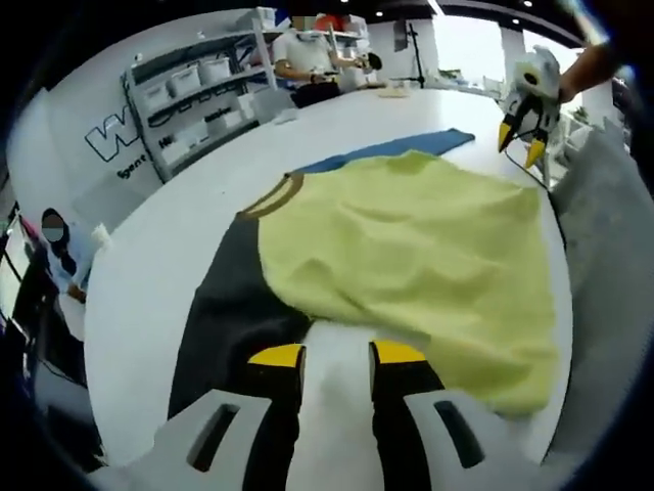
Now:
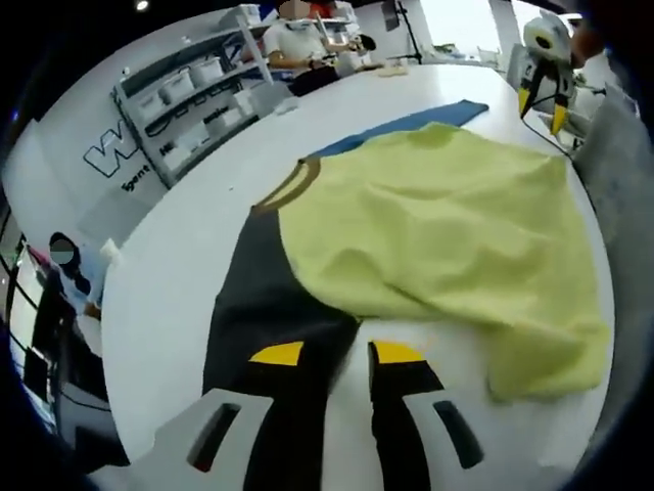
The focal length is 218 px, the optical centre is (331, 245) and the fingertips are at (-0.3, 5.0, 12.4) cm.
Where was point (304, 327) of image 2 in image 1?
[268, 322]
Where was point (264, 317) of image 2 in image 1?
[235, 309]
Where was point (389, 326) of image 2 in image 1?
[336, 328]
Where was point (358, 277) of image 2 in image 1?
[317, 284]
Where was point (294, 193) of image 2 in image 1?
[276, 205]
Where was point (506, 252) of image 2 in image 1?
[450, 275]
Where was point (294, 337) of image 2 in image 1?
[258, 330]
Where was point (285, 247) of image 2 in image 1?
[260, 252]
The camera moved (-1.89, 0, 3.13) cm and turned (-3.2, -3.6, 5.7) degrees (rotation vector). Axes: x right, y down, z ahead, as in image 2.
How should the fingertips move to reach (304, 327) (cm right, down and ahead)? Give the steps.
In image 1: (268, 322)
Lens distortion: too large to triangulate
Depth by eye ≈ 14.5 cm
Right of the camera ≈ -1.9 cm
Down from the camera ≈ 5.8 cm
From the fingertips = (right, down, depth) - fingertips = (-1.9, 5.8, 14.5) - (-0.3, 5.0, 12.4) = (-1.6, 0.8, 2.1) cm
If I closed now, would that point be between the fingertips? no
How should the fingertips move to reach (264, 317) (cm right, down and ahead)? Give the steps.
In image 1: (235, 309)
Lens distortion: too large to triangulate
Depth by eye ≈ 16.3 cm
Right of the camera ≈ -5.4 cm
Down from the camera ≈ 5.8 cm
From the fingertips = (right, down, depth) - fingertips = (-5.4, 5.8, 16.3) - (-0.3, 5.0, 12.4) = (-5.1, 0.8, 3.9) cm
If I closed now, would that point be between the fingertips? no
